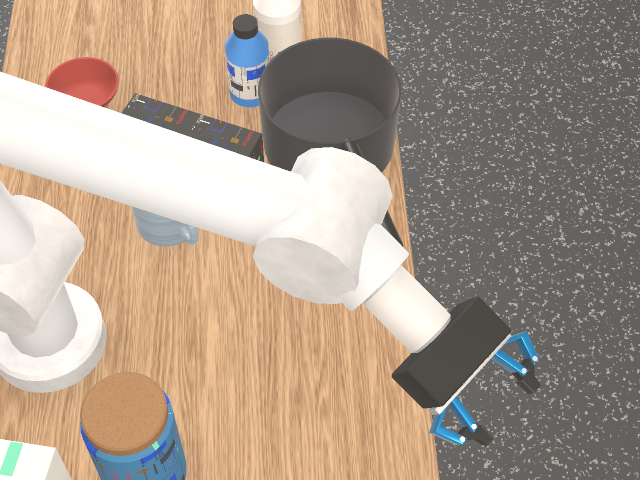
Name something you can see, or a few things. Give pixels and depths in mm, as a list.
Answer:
- jar [131, 430]: 929 mm
- bowl [85, 80]: 1366 mm

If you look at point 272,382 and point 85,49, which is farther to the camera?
point 85,49

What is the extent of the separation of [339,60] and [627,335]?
119.5cm

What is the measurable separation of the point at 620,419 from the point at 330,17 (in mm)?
1124

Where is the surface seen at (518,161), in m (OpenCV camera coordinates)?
(0.475, -0.188, 2.502)

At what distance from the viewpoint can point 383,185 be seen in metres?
0.917

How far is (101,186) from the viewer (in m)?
0.856

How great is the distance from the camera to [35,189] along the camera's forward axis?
1.270 meters

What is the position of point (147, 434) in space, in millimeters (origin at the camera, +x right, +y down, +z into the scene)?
(-153, 172, 927)

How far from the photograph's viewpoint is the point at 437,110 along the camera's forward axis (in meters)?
2.594

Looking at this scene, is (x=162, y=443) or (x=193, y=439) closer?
(x=162, y=443)

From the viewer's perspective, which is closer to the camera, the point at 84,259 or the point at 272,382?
the point at 272,382

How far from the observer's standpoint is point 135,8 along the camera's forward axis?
4.759ft

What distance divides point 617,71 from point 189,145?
2031mm

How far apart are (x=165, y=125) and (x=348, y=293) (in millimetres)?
410

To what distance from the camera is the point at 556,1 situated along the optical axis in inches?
110.91

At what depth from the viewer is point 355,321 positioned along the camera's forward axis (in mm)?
1166

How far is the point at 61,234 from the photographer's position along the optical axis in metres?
1.010
